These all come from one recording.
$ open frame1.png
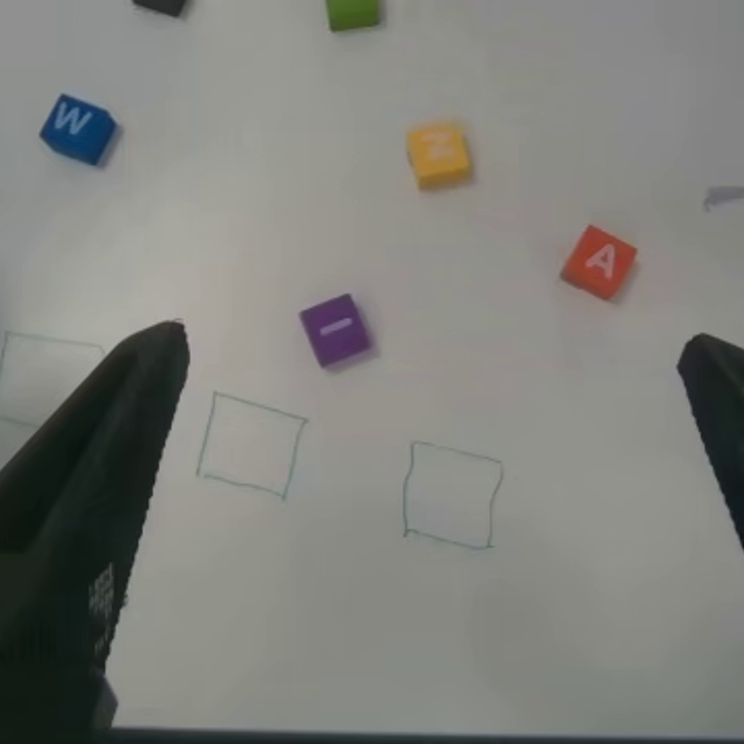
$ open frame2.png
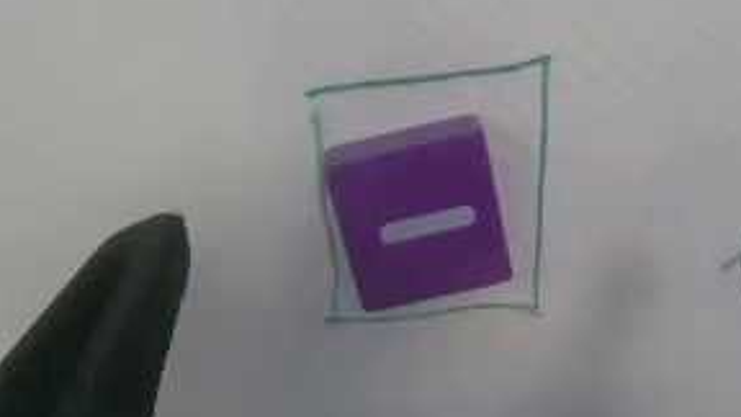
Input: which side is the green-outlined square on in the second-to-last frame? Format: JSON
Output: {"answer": "left"}
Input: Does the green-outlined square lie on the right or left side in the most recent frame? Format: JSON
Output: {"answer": "right"}
